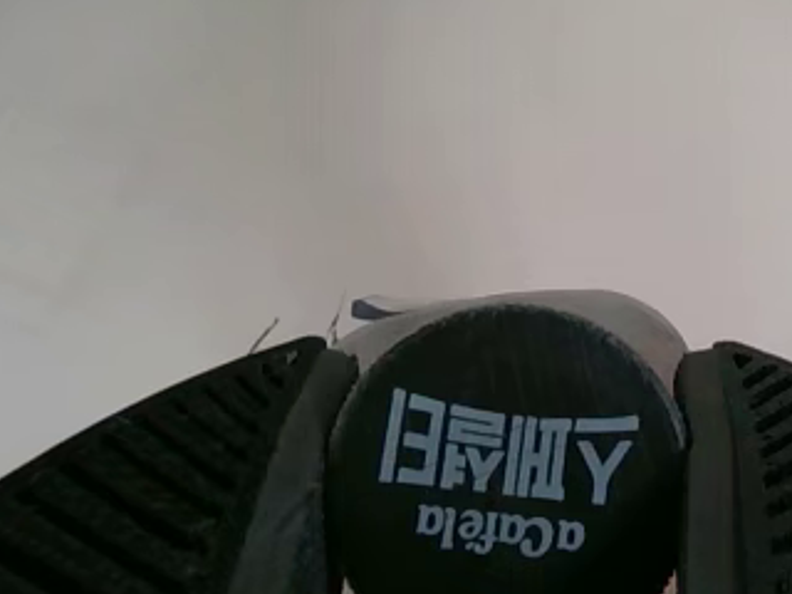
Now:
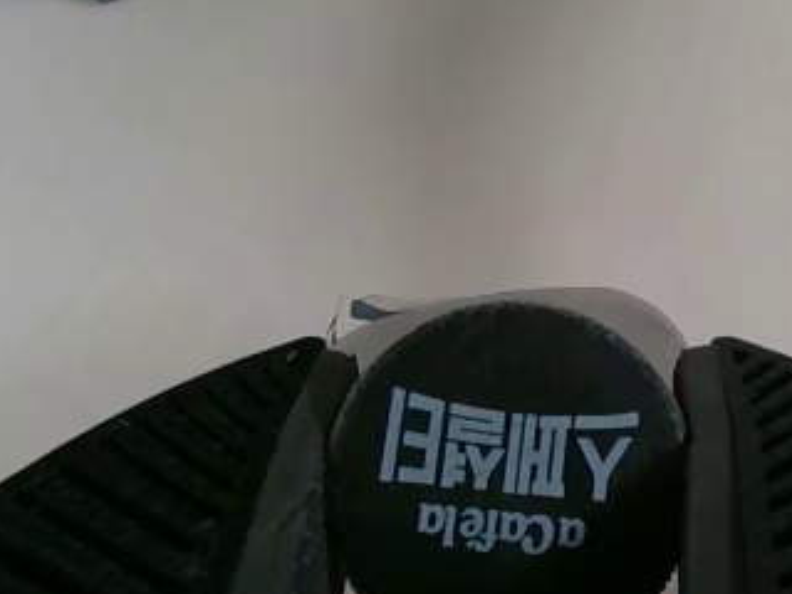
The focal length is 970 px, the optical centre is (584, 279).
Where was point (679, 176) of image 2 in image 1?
out of view
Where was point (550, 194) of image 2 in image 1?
[397, 20]
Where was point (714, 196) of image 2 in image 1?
[545, 1]
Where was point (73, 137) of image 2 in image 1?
out of view
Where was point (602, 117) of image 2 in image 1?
out of view
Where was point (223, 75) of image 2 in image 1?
out of view
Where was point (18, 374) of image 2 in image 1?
out of view
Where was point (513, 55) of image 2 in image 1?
out of view
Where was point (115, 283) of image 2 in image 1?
out of view
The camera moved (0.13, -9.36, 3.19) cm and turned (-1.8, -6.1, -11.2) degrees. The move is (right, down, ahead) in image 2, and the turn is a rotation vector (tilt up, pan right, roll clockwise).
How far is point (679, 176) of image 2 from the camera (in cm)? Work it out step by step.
Match in image 1: out of view, so can't triangulate
Depth by eye ≈ 36.5 cm
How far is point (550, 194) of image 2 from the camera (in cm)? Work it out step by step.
Match in image 1: (397, 20)
Lens distortion: small
Without the rotation = (397, 20) rotated by (1.8, 6.1, 11.2) degrees = (557, -31)
Disparity in y = -31 - 194 = -225 px
Pixels from centre = -31 - 279 = -310 px
Depth = (focal length × move down - pixels from centre × move ahead) / disparity = (970 × (-9.36) - (-310) × 3.19) / (-225) = (-9079.2 - (-988.9)) / (-225) = -8090.3 / (-225) = 36.0 cm
